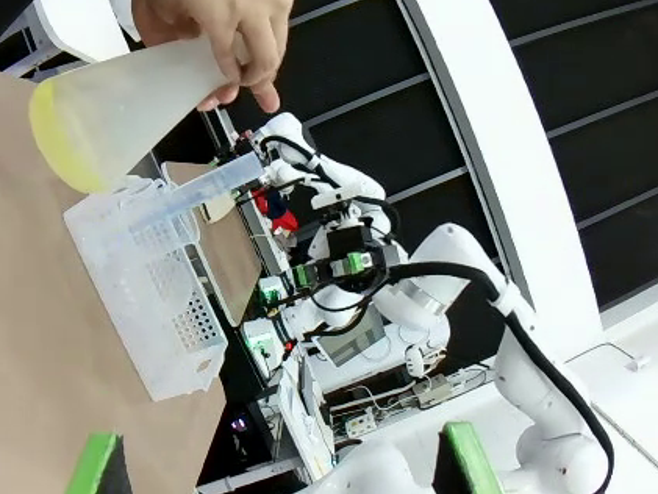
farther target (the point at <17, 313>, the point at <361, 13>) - the point at <361, 13>
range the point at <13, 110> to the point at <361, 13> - 3.63 meters
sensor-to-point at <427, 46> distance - 3.84 meters
